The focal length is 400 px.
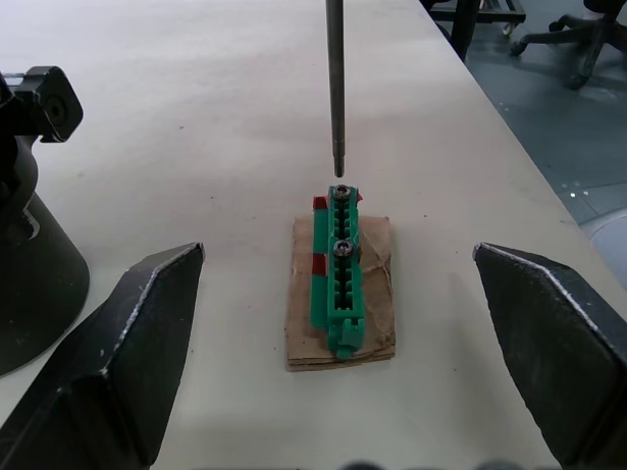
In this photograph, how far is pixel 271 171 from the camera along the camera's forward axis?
0.475 feet

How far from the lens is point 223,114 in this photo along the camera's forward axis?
6.72 inches

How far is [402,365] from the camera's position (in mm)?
98

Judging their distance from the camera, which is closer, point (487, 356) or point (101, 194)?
point (487, 356)

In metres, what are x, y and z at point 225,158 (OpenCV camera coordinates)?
(-0.034, -0.029, 0.151)

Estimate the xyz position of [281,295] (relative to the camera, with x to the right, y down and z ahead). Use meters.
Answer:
(-0.009, 0.017, 0.112)

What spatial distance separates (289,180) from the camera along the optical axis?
0.141 metres

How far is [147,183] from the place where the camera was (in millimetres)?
142

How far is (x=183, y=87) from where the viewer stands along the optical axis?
0.617ft

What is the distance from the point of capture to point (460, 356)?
0.325ft

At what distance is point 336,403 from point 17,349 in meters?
0.079

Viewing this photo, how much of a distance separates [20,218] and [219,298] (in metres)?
0.050

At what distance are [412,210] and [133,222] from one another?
0.092 m

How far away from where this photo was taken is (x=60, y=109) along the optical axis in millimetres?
83

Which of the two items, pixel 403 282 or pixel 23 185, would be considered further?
pixel 403 282

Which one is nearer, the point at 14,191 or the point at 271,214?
the point at 14,191

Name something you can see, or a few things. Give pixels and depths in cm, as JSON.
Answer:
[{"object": "small green-and-black block", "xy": [340, 274], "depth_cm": 10.4}]
